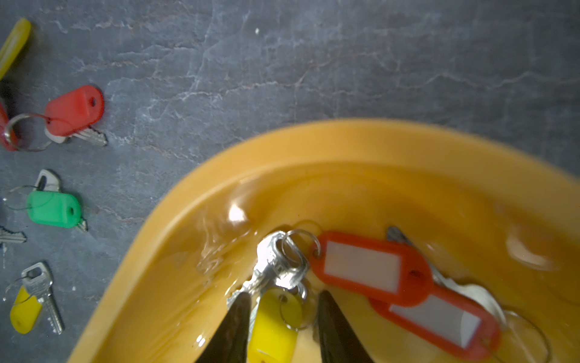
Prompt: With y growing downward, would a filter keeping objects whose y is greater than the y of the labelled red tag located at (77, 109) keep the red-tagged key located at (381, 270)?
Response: Yes.

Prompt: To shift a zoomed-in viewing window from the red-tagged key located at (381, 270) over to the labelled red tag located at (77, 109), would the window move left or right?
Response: Left.

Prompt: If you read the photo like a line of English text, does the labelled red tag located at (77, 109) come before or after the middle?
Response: Before.

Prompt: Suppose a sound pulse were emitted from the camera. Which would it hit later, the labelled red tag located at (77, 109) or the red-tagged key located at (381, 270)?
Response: The labelled red tag.

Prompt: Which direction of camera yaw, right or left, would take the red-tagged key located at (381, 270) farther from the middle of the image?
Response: Left.

